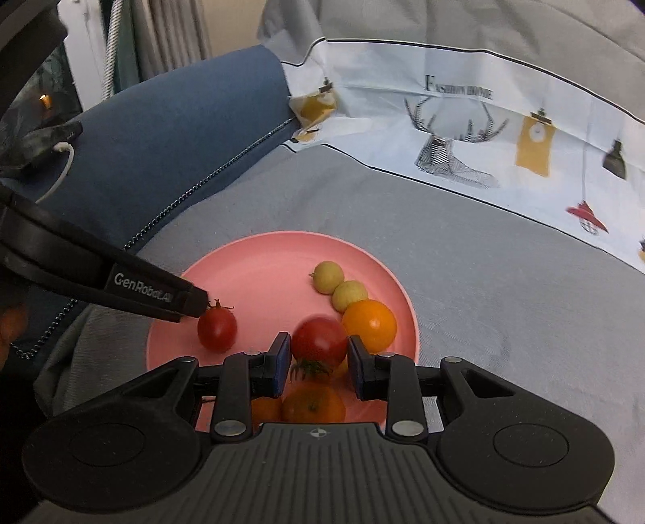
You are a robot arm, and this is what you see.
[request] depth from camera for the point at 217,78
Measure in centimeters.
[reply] About 33.4cm from the camera.
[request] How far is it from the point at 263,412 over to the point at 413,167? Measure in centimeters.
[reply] I get 36.0cm.
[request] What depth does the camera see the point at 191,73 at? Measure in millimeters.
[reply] Somewhere near 328mm.
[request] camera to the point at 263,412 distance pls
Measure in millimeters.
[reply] The camera is 158mm from the point at 263,412.
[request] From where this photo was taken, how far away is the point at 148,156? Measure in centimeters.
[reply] Its depth is about 25.8cm.
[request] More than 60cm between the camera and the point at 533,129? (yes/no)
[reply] no
